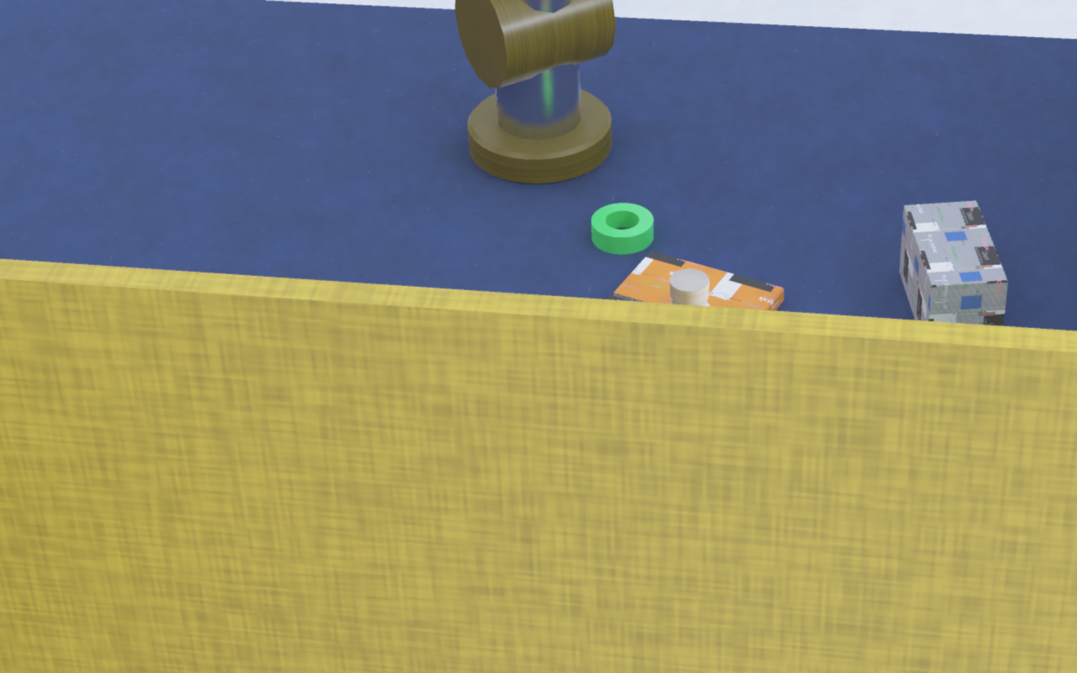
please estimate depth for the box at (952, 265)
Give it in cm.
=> 197
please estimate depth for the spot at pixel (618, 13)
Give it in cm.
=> 385
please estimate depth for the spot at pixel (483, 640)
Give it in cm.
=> 148
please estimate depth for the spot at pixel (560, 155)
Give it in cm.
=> 222
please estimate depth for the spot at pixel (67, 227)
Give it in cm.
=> 221
